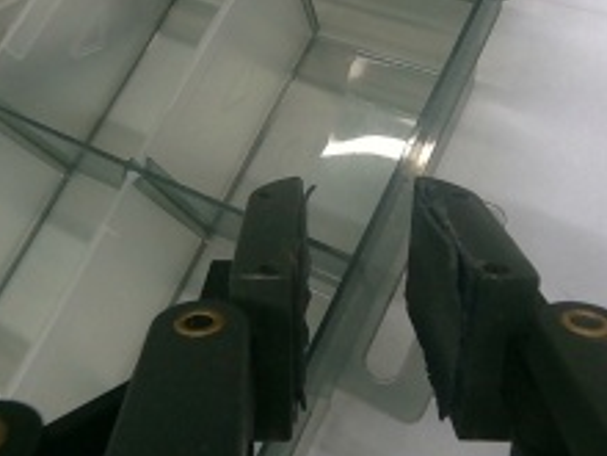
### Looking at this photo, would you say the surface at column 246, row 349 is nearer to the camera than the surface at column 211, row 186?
Yes.

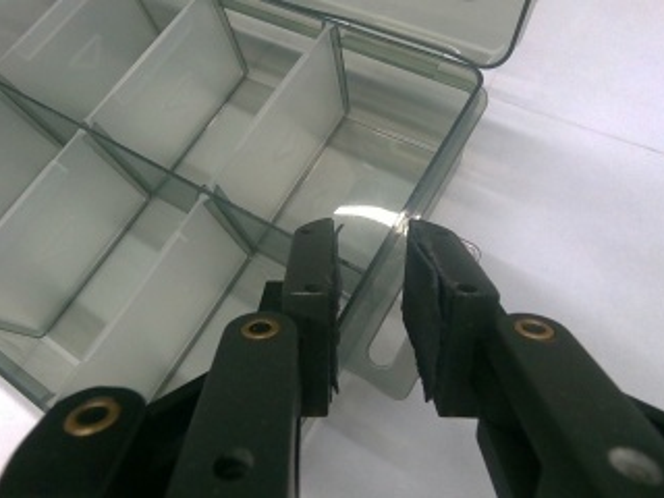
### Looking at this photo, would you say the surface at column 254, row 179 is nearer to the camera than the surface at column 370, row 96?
Yes.

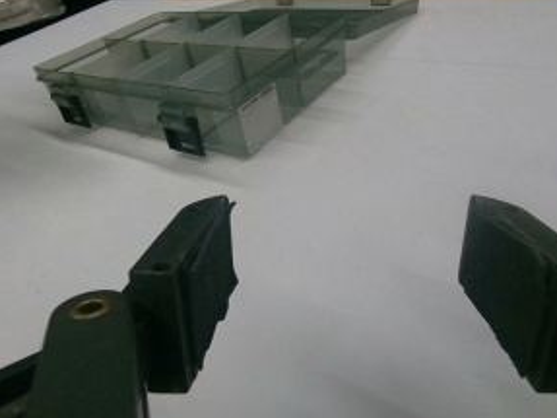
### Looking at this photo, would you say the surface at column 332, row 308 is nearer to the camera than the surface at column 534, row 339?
No.

